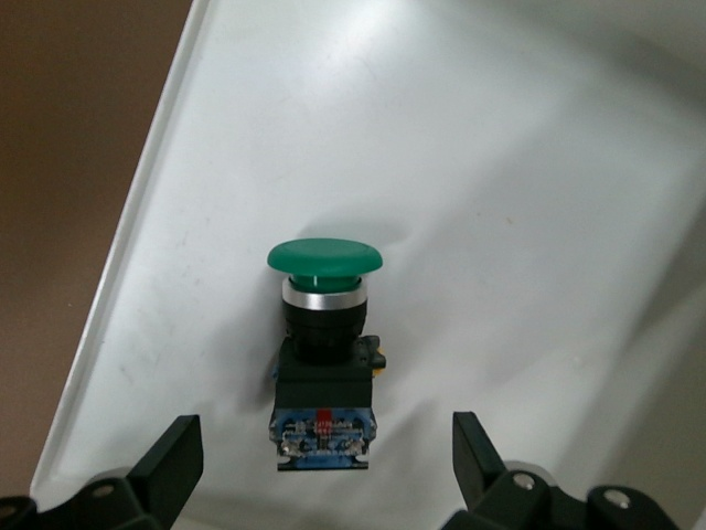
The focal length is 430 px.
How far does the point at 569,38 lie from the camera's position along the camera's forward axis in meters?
0.154

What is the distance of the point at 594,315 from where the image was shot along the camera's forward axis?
0.177m

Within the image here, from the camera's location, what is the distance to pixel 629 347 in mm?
181

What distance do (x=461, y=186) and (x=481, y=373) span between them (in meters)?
0.078

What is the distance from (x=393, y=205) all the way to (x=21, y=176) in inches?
5.30

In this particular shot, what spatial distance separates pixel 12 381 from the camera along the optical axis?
0.166 meters

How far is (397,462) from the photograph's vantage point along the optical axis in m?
0.185

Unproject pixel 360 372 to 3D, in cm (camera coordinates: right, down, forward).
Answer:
(0.1, 3.5, 14.1)

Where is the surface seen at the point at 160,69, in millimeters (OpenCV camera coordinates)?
(-68, -69, 147)

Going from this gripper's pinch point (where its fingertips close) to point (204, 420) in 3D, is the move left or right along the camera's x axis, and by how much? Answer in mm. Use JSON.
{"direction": "left", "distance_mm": 51}

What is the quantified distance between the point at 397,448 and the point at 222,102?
155 mm

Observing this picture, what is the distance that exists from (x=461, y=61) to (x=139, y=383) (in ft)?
0.568

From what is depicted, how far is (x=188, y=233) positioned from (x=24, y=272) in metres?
0.063

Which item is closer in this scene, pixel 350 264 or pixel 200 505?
pixel 350 264

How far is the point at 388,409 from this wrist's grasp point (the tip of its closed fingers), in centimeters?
2.9

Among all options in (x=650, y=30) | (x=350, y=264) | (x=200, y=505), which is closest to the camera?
(x=350, y=264)

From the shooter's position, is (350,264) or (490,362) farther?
(490,362)

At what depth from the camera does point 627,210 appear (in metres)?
0.169

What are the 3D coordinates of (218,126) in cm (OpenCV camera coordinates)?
(-4.9, -5.0, 15.2)

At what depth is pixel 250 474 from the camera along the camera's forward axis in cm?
18.0

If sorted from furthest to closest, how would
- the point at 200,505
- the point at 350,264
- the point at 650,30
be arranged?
the point at 200,505
the point at 650,30
the point at 350,264

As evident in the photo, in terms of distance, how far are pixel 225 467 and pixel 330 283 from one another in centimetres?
10.2

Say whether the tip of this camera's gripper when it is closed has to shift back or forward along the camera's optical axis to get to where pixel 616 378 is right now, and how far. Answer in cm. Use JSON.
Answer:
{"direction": "forward", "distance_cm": 2.0}

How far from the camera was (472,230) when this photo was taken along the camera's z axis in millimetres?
166

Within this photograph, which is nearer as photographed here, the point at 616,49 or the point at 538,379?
the point at 616,49

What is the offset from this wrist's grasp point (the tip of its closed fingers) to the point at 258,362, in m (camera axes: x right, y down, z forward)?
(-0.028, -0.022, 0.006)

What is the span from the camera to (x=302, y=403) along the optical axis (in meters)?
0.140
